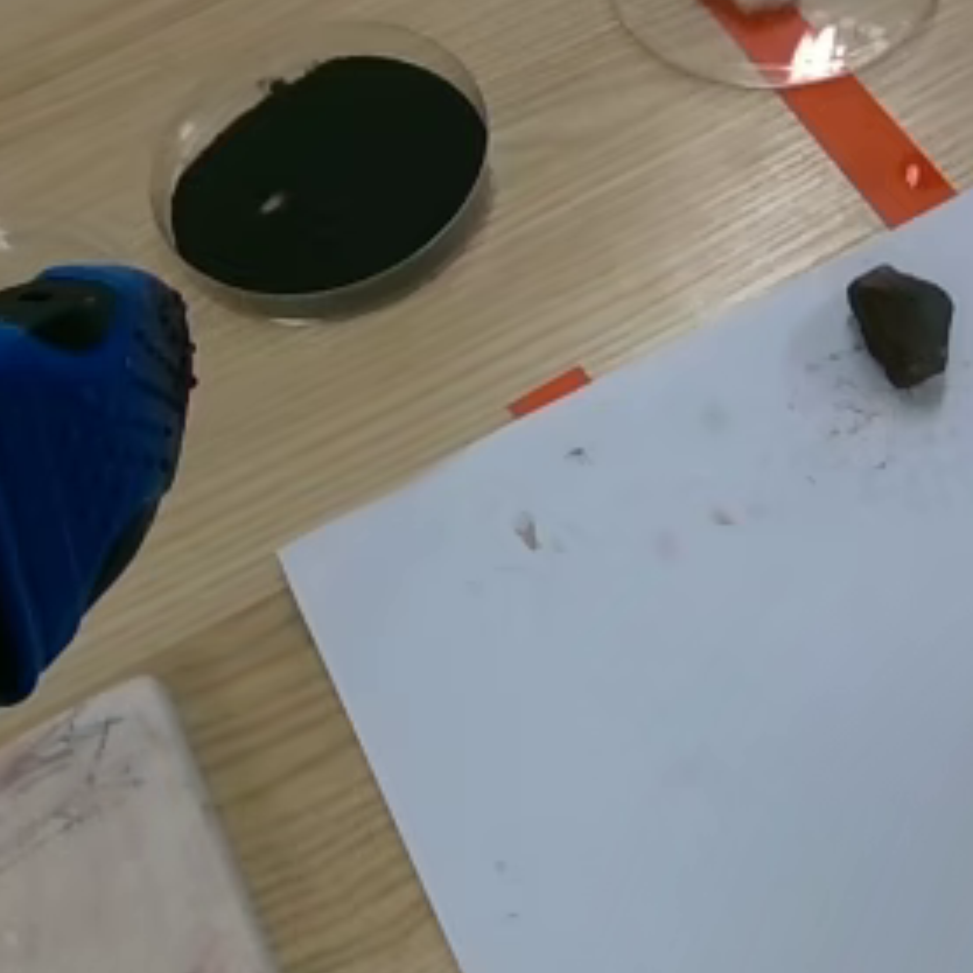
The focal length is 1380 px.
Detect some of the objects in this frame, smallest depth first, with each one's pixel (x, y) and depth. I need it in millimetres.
- dark rock: [904, 320]; 302 mm
- clear petri dish: [341, 169]; 355 mm

